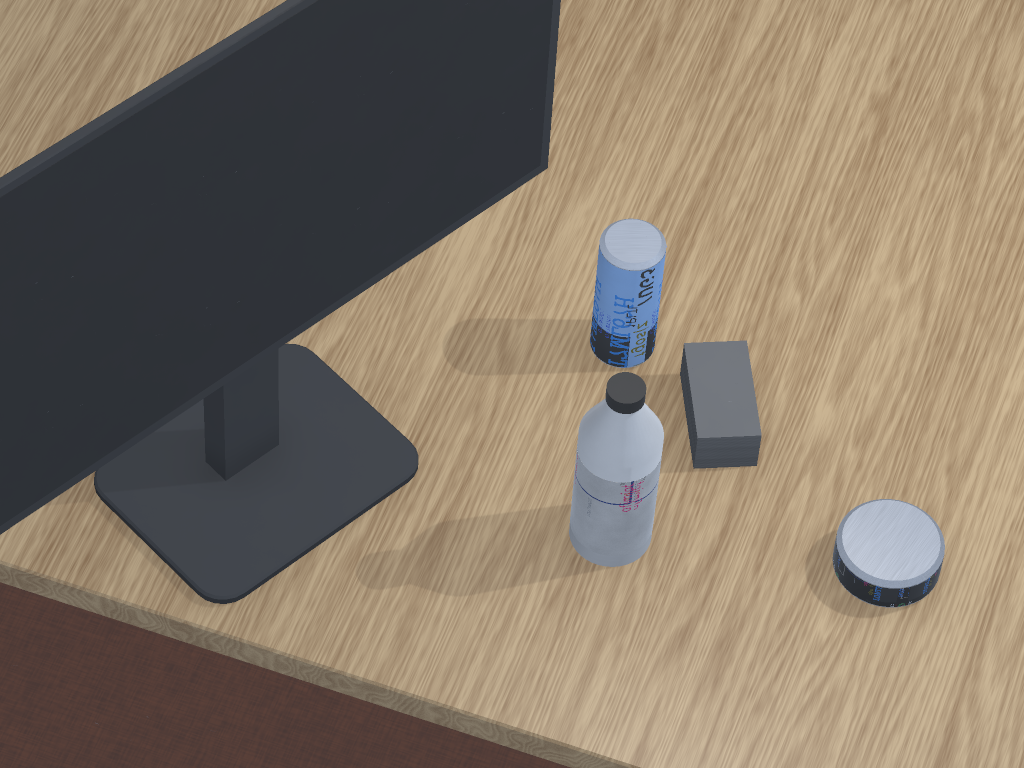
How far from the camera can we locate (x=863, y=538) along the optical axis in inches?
119.00

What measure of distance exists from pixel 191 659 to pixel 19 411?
120.9cm

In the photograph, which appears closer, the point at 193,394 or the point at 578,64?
the point at 193,394

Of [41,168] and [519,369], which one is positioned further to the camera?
[519,369]

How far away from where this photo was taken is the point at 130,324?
9.156 ft

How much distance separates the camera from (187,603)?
118.11 inches

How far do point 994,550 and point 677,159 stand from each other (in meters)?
0.465

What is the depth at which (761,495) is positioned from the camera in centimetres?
308.7

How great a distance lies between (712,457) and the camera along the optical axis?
3090 millimetres

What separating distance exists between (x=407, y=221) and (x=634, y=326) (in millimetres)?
235

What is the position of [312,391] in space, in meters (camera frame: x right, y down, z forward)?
(-0.160, 0.006, 3.118)

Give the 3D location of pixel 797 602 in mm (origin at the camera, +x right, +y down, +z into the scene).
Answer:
(223, 170, 3026)

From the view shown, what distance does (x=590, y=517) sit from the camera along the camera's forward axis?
2.996m

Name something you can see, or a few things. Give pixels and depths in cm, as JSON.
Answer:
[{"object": "monitor", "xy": [243, 260], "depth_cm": 284.6}, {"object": "bottle", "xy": [616, 475], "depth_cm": 294.2}]

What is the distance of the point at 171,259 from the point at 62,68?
1.977ft

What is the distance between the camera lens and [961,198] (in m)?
3.286

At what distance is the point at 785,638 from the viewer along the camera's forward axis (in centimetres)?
300.5
